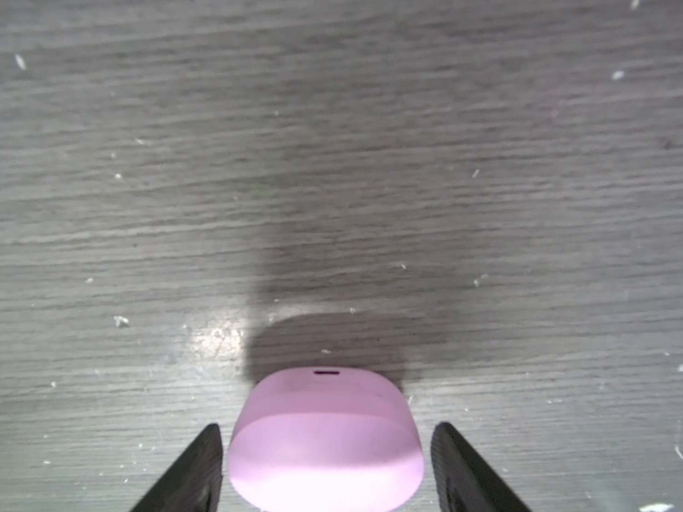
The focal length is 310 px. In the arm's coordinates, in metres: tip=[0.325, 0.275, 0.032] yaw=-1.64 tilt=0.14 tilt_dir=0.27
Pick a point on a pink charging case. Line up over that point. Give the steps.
Pink charging case: pixel (308, 475)
Where the gripper would land: (335, 438)
Gap right in the picture ≈ -0.008 m
Gap up in the picture ≈ -0.003 m
Picture right, in the arm's axes = (cos(yaw), sin(yaw)) = (cos(-1.64), sin(-1.64)) = (-0.069, -0.998)
Picture up, in the arm's axes = (-sin(yaw), cos(yaw)) = (0.998, -0.069)
Move = gap right * picture right + gap up * picture up = -0.008 * (-0.069, -0.998) + (-0.003) * (0.998, -0.069) = (-0.002, 0.008) m
New position = tip + move = (0.325, 0.275) + (-0.002, 0.008) = (0.323, 0.283) m
Distance to move = sqrt((-0.002)^2 + 0.008^2) = 0.008 m
Already lined up (within 0.02 m)? 0.008 < 0.02, so yes
